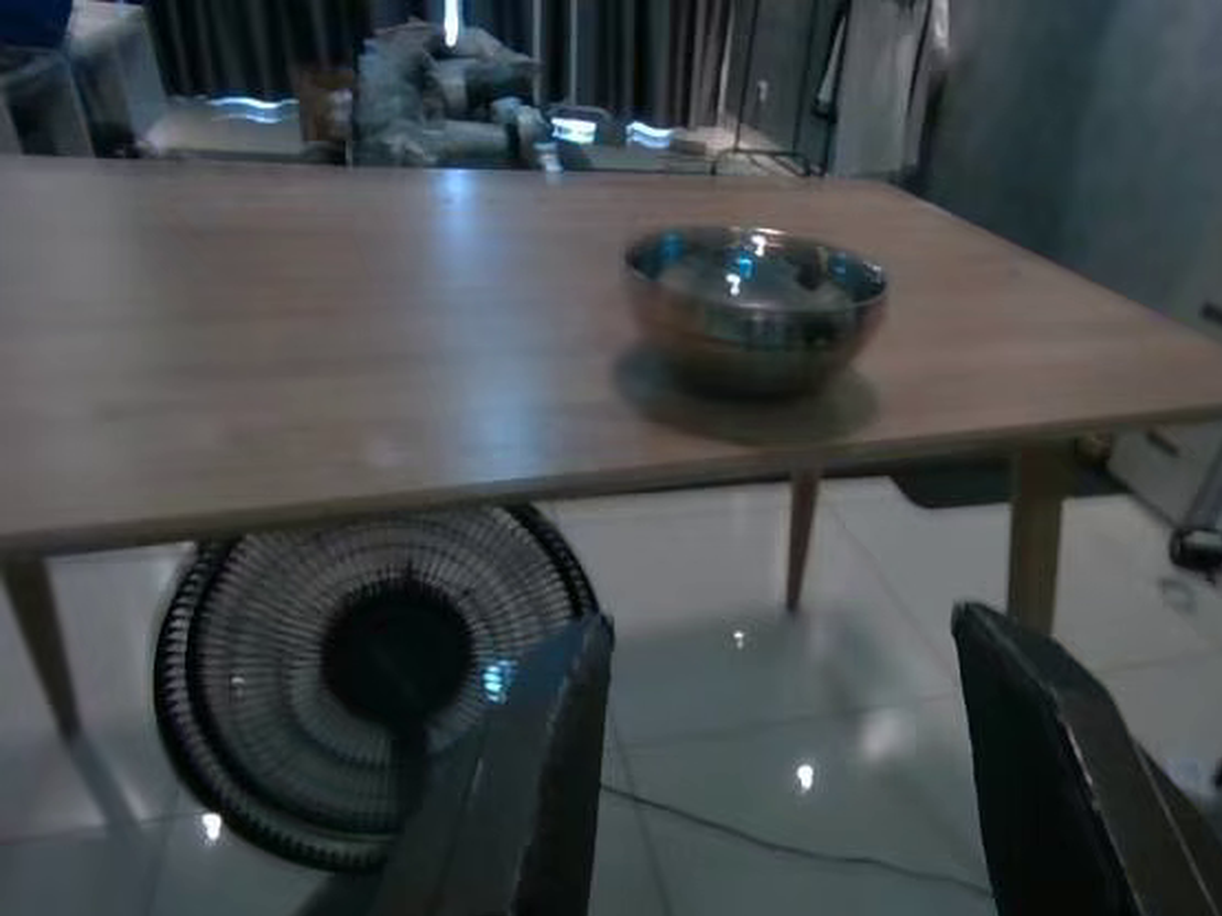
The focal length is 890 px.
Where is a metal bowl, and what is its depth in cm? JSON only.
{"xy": [751, 309], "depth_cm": 48.5}
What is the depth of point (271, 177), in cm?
86.8
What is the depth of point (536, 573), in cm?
74.6
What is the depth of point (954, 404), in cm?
55.9
